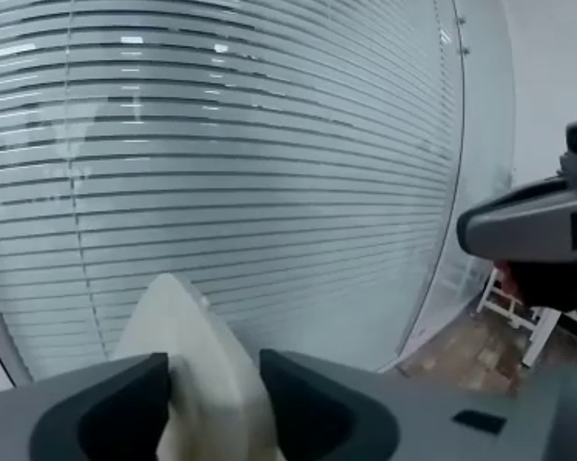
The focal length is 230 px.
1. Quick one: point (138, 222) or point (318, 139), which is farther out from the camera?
point (318, 139)
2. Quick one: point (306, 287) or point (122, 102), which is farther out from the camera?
point (306, 287)
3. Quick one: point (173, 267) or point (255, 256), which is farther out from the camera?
point (255, 256)
